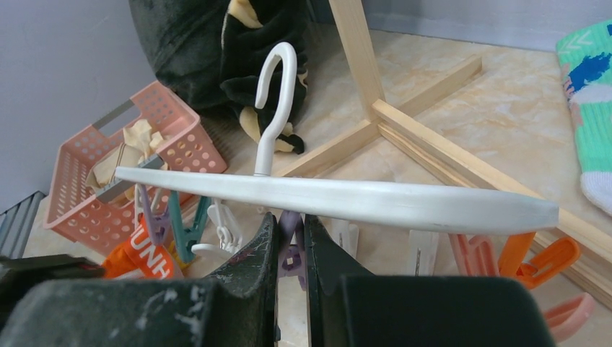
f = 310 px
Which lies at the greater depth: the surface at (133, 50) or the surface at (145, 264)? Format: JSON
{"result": "surface at (133, 50)"}
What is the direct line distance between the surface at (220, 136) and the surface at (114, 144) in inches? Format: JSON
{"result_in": 8.7}
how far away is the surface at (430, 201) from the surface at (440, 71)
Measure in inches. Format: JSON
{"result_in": 14.9}
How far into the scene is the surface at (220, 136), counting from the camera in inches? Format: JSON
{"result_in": 20.1}
